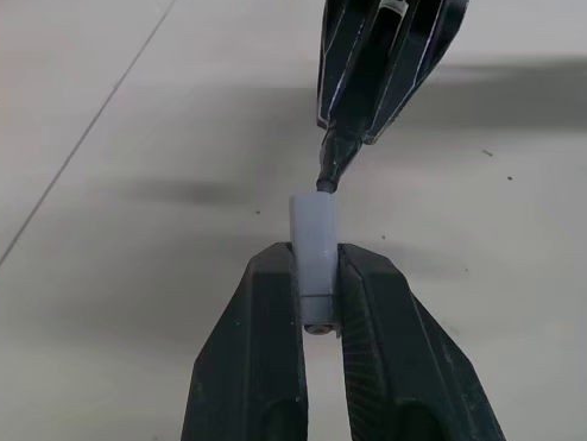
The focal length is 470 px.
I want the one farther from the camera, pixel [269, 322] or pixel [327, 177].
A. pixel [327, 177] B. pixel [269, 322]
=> A.
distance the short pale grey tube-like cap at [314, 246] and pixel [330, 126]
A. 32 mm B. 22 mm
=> A.
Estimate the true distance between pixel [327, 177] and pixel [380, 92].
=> 24 mm
